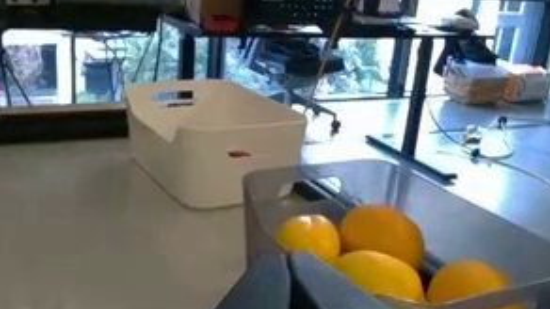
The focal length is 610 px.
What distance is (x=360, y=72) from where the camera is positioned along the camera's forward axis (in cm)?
458.1

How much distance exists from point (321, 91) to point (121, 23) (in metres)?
3.426

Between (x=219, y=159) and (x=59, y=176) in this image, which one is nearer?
(x=219, y=159)

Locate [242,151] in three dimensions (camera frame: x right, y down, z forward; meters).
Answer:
(-0.032, -0.002, 0.569)

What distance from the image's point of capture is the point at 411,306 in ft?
1.007

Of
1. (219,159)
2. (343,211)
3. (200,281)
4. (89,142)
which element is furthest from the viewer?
(89,142)

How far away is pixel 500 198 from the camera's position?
3.169 m

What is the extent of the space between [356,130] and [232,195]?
340.0cm

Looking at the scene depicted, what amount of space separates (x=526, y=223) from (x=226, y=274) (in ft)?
8.812

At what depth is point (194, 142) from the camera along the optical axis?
54.4 centimetres

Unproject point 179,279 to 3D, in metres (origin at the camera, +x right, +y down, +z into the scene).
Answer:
(-0.071, 0.093, 0.450)

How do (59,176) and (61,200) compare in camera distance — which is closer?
(61,200)

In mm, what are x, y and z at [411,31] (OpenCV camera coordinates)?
(631, -575, 2931)

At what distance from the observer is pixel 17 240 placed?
0.481 metres

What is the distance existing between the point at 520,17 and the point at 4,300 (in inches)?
212.14

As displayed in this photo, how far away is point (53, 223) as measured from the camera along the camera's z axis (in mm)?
514

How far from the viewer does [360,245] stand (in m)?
0.442

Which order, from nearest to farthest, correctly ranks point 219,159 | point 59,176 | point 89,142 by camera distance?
point 219,159 < point 59,176 < point 89,142

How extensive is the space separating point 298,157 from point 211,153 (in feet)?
0.319

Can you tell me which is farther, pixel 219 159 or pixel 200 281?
pixel 219 159

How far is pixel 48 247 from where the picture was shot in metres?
0.473

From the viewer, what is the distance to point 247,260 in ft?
1.509

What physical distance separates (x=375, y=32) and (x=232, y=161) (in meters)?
2.374
